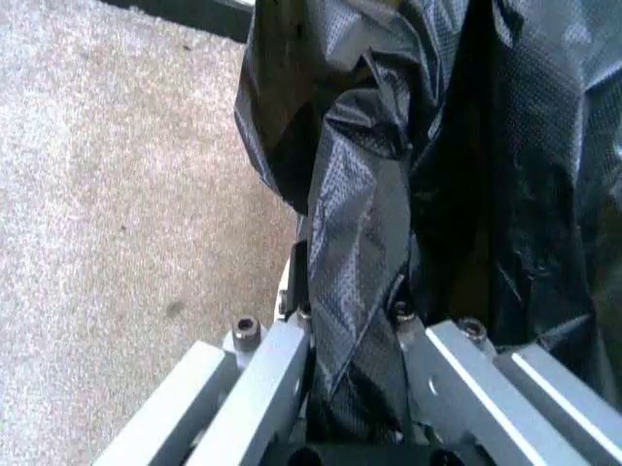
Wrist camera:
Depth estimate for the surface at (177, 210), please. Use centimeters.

Approx. 38.3 cm.

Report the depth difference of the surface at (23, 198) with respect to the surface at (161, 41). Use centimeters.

Approx. -10.0 cm.

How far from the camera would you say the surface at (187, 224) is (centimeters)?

Approx. 38.2 cm.

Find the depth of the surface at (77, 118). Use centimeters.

Approx. 37.8 cm.

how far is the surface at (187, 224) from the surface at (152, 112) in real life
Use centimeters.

Approx. 12.7 cm.

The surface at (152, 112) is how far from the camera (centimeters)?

Approx. 40.7 cm.

